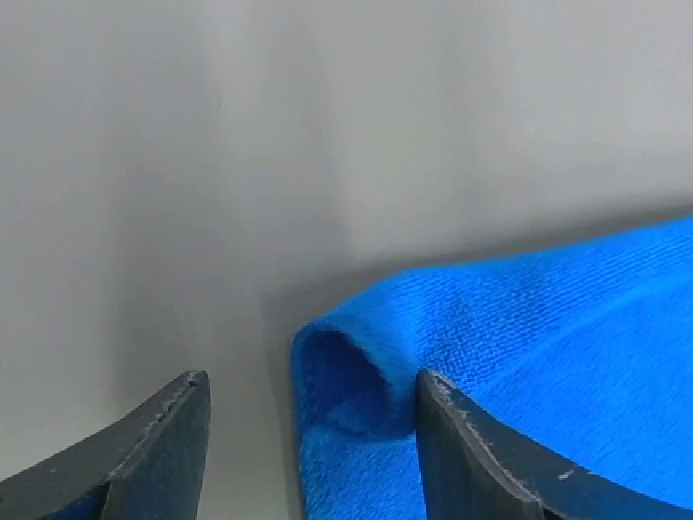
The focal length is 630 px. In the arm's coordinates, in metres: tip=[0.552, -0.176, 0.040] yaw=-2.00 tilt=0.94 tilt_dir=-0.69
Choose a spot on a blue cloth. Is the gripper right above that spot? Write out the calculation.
Blue cloth: at (647, 349)
Spot straight below the gripper: (297, 383)
Offset right in the picture ≈ 0.110 m
Offset up in the picture ≈ 0.006 m
Picture right, in the arm's axes = (cos(yaw), sin(yaw)) = (cos(-2.00), sin(-2.00)) = (-0.416, -0.909)
Picture up, in the arm's axes = (-sin(yaw), cos(yaw)) = (0.909, -0.416)
Move = offset right × picture right + offset up × picture up = 0.110 × (-0.416, -0.909) + 0.006 × (0.909, -0.416) = (-0.040, -0.102) m
Target = tip + move = (0.552, -0.176) + (-0.040, -0.102) = (0.512, -0.278) m
Distance to move = √((-0.040)² + (-0.102)²) = 0.110 m
Lined up (within 0.02 m)? 0.110 ≥ 0.02, so no
